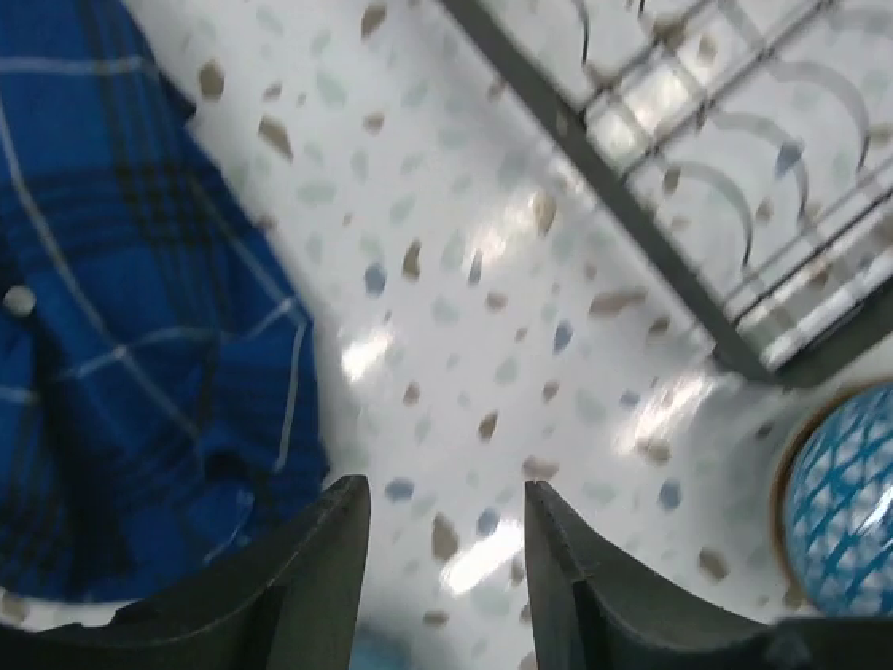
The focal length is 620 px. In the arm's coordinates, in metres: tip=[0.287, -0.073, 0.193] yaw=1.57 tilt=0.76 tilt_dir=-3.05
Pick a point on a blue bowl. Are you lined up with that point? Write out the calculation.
Blue bowl: at (881, 494)
Where the gripper would land if it went straight down: (488, 405)
Error right in the image ≈ 0.155 m
Error up in the image ≈ -0.021 m
Image right, in the arm's axes = (cos(yaw), sin(yaw)) = (cos(1.57), sin(1.57)) = (0.001, 1.000)
Image up, in the arm's axes = (-sin(yaw), cos(yaw)) = (-1.000, 0.001)
Move = error right · image right + error up · image up = 0.155 · (0.001, 1.000) + (-0.021) · (-1.000, 0.001) = (0.021, 0.155) m
Target = tip + move = (0.287, -0.073) + (0.021, 0.155) = (0.308, 0.082) m
Distance to move = √(0.021² + 0.155²) = 0.156 m
Lined up (within 0.02 m)? 0.156 ≥ 0.02, so no
